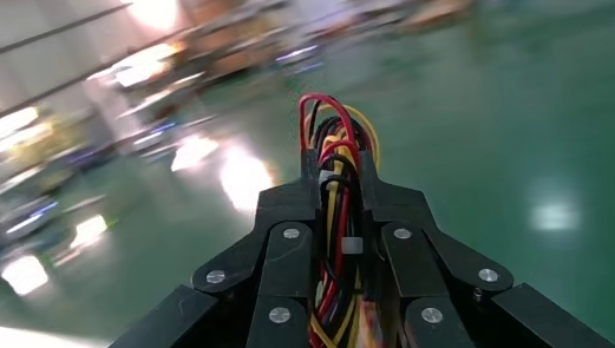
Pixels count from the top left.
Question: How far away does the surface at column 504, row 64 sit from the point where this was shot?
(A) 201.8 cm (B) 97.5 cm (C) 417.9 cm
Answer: C

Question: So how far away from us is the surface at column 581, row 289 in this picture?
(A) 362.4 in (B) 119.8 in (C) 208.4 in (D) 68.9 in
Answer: D

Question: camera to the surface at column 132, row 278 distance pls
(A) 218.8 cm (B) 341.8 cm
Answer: B

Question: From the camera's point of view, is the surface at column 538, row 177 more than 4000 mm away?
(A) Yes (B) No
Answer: B

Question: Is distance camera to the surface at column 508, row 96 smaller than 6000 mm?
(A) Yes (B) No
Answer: A

